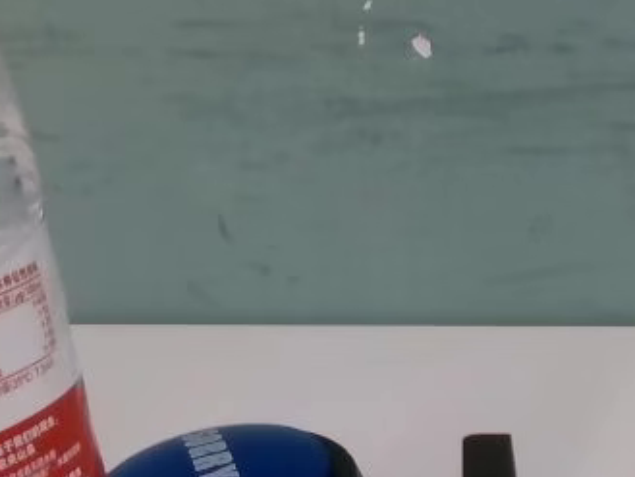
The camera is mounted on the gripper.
please estimate depth for the point at (x=112, y=263)
Report lengths in centimeters. Round it.
=> ~58cm
From the camera, how far is the point at (x=271, y=58) (centimeters)? Round it.
=> ~52cm
Give the depth of the point at (x=47, y=24) relative to the camera. Report lengths in centimeters. Round it.
=> ~55cm
